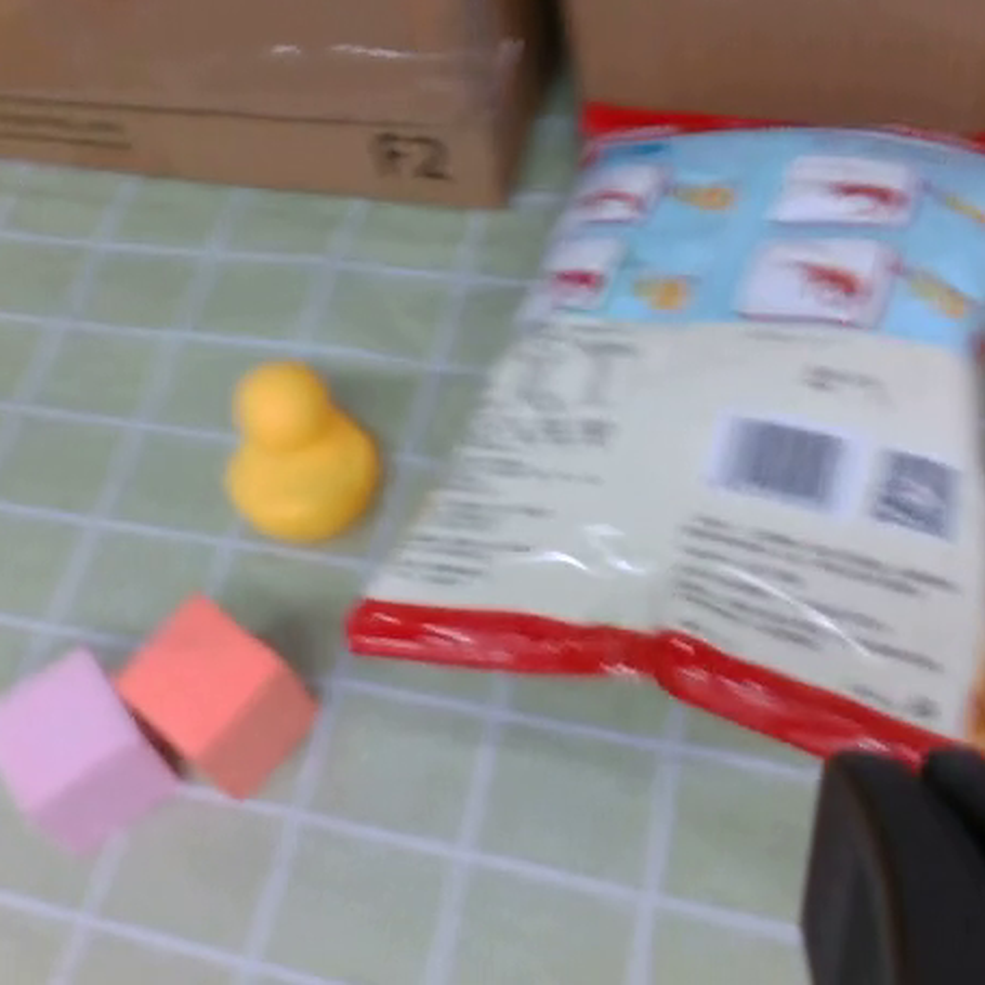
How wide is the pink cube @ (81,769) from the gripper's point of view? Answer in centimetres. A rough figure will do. Somewhere near 3 cm.
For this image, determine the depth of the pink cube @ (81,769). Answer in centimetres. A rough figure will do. It's about 34 cm away.
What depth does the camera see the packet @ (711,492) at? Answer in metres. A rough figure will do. 0.32 m, roughly.
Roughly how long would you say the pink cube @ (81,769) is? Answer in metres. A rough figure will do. That's around 0.05 m.
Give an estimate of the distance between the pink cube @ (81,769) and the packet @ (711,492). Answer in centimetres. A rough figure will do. Roughly 17 cm in a straight line.
